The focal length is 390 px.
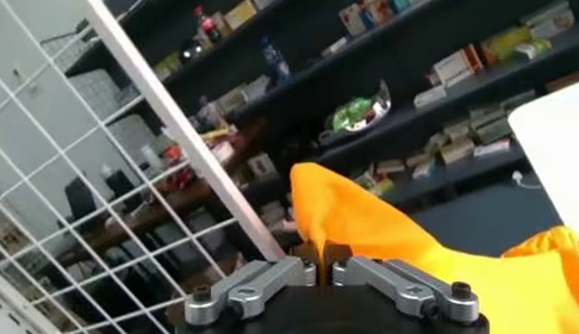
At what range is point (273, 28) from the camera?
1.862m

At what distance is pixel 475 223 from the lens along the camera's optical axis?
141.3cm

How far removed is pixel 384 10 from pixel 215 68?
35.76 inches

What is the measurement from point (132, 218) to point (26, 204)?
4.479 ft

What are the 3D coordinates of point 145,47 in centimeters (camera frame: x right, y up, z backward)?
(-77.8, 65.0, -212.1)

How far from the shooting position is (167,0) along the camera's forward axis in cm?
181.4

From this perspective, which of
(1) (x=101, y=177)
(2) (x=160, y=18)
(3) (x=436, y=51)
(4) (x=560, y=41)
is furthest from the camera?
(1) (x=101, y=177)

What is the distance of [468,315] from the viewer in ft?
0.503

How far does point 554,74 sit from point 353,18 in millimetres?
867

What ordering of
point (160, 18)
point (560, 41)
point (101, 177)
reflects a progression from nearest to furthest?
point (560, 41)
point (160, 18)
point (101, 177)

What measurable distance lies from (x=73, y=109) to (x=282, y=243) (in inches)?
57.82

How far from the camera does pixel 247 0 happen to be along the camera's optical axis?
1679 mm

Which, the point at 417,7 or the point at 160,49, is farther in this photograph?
the point at 160,49

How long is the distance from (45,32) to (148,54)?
2.090 ft

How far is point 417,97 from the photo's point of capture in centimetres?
170.2

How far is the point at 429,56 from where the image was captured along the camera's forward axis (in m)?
1.728

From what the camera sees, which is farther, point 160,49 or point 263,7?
point 160,49

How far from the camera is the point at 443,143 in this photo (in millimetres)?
1823

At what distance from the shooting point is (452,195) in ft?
5.655

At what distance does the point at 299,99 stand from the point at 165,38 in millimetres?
786

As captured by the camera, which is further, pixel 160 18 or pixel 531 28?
pixel 160 18

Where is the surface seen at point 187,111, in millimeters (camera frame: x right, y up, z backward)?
(-579, 316, -2239)

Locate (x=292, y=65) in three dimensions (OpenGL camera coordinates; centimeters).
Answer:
(1.6, 50.6, -193.5)
